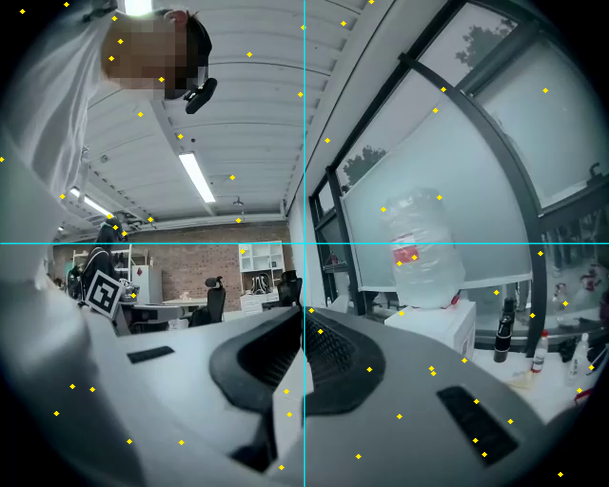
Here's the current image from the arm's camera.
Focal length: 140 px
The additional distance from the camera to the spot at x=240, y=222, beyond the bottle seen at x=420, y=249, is ten feet.
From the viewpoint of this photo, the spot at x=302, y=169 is seven feet away.
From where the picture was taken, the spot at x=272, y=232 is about twelve feet away.
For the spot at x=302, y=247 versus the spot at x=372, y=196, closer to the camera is the spot at x=372, y=196.
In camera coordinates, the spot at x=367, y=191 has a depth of five feet.
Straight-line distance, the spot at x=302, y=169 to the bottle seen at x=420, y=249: seven feet.
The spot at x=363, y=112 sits four feet from the camera.
